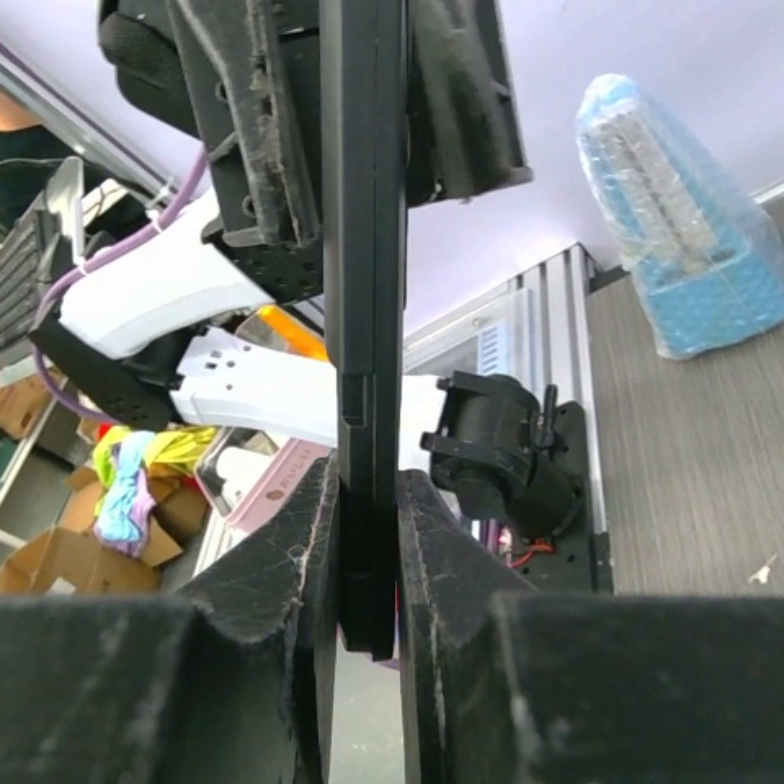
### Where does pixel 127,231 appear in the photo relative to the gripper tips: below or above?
above

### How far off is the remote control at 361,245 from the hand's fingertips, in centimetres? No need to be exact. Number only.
6

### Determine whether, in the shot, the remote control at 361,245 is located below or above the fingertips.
above

